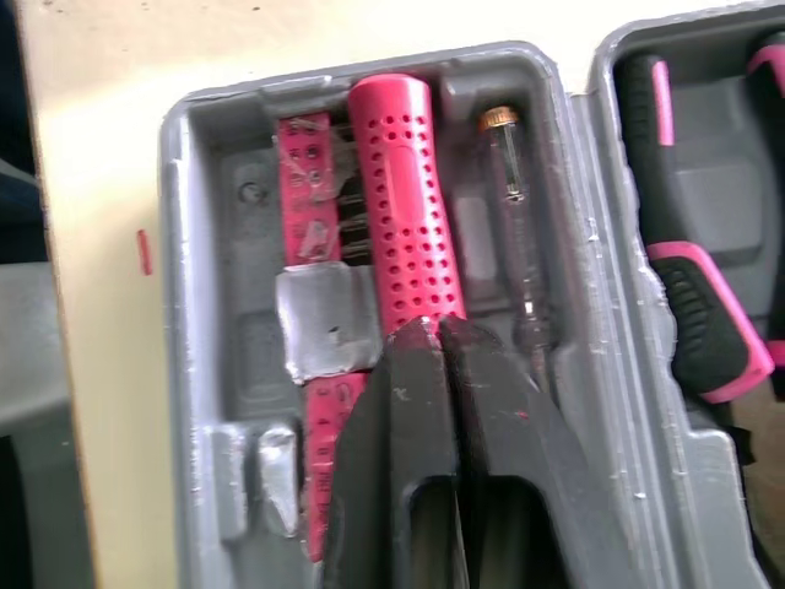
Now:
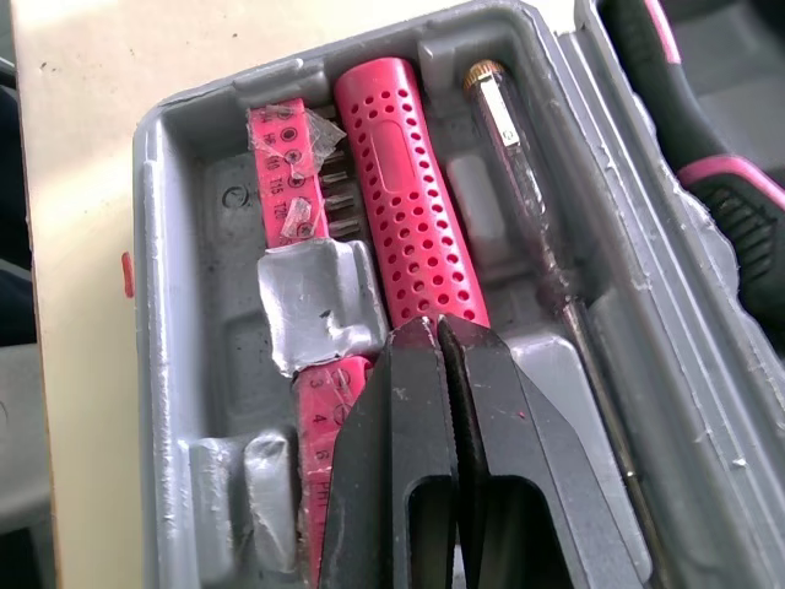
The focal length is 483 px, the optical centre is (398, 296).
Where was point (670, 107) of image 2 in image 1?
[654, 187]
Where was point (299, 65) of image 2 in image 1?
[327, 82]
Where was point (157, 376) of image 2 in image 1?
[185, 372]
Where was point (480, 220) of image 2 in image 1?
[475, 261]
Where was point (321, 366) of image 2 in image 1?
[328, 378]
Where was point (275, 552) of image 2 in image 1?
[280, 522]
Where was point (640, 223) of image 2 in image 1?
[607, 294]
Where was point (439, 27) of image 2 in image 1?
[464, 66]
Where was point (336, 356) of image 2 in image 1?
[341, 371]
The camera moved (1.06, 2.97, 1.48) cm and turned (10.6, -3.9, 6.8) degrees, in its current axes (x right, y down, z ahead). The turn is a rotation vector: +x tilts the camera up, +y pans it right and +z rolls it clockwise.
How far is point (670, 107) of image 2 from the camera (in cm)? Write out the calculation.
Match in image 1: (654, 187)
Lens distortion: small
Corrected for the turn = (654, 187) rotated by (-10.6, 3.9, -6.8) degrees = (679, 244)
Shift in y = 244 - 107 = 137 px
Pixels from centre = 244 - 296 = -52 px
Depth = (focal length * move down - pixels from centre * move ahead) / shift = (483 * 2.97 - (-52) * 1.48) / 137 = (1434.51 - (-76.96)) / 137 = 1511.47 / 137 = 11.0 cm
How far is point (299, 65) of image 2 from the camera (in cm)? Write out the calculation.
Match in image 1: (327, 82)
Lens distortion: small
Corrected for the turn = (327, 82) rotated by (-10.6, 3.9, -6.8) degrees = (345, 190)
Shift in y = 190 - 65 = 125 px
Pixels from centre = 190 - 296 = -106 px
Depth = (focal length * move down - pixels from centre * move ahead) / shift = (483 * 2.97 - (-106) * 1.48) / 125 = (1434.51 - (-156.88)) / 125 = 1591.39 / 125 = 12.7 cm
